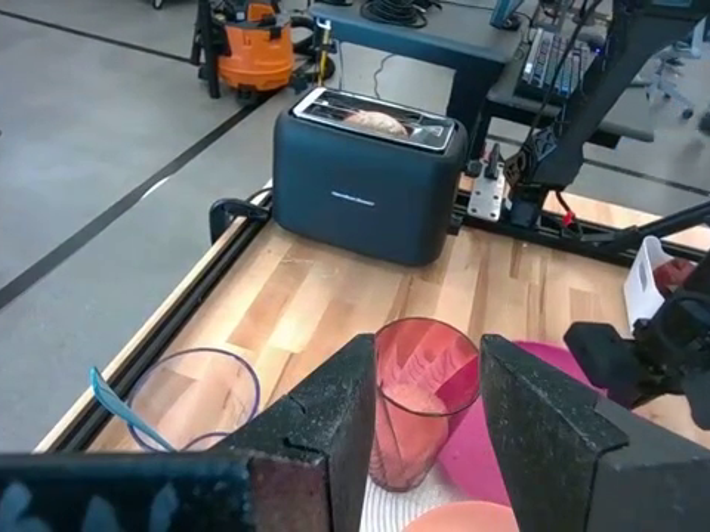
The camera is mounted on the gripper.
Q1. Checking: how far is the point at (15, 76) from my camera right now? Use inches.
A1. approximately 110.0in

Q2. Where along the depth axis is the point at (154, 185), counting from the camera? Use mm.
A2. approximately 2151mm

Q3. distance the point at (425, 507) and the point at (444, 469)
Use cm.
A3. approximately 4.0cm

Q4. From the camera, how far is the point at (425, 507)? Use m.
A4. approximately 0.427m

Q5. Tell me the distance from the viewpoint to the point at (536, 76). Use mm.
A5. approximately 1008mm

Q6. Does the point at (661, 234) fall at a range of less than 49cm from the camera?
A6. nope

